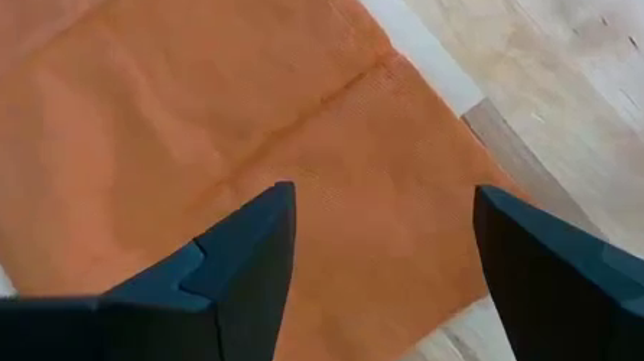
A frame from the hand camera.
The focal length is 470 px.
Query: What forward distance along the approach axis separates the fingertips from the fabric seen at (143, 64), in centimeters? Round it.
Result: 14cm
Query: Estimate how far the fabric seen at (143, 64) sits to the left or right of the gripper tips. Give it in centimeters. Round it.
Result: Left by 12cm
